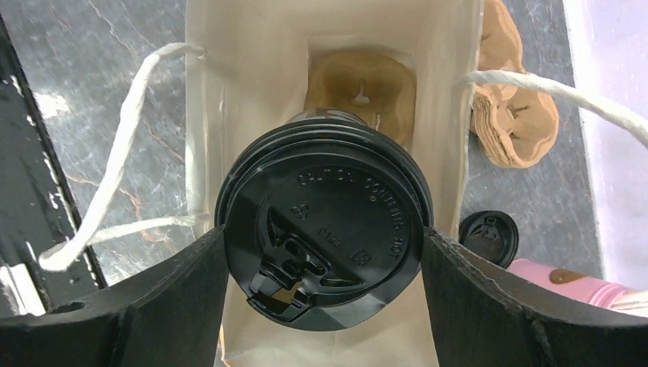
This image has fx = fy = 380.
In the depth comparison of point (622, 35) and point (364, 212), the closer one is point (364, 212).
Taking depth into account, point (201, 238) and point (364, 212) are 5.9cm apart.
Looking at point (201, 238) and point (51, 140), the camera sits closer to point (201, 238).
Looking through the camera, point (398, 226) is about 14.6cm away.
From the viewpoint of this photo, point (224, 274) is 13.2cm away.
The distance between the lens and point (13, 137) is 34.2cm.
